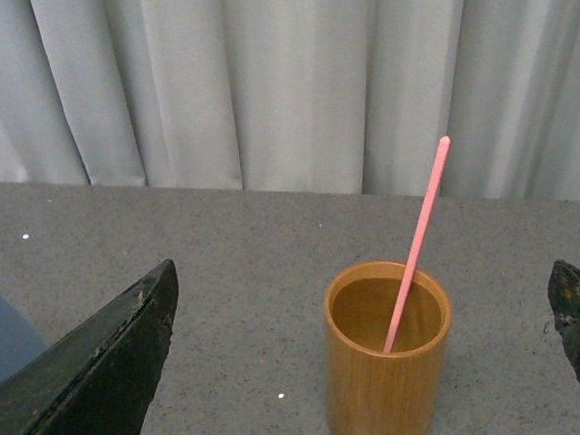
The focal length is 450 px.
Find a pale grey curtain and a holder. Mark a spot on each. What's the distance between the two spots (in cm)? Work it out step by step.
Pale grey curtain: at (317, 30), depth ~ 51.1 cm
Holder: at (387, 370), depth ~ 27.2 cm
Difference across the image ~ 28.4 cm
Depth difference = 51.1 - 27.2 = 23.9 cm
Straight-line distance = sqrt(difference across the image**2 + depth difference**2) = sqrt(28.4**2 + 23.9**2) = 37.1 cm
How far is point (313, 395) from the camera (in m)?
0.376
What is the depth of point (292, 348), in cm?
41.6
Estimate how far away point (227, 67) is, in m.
0.561
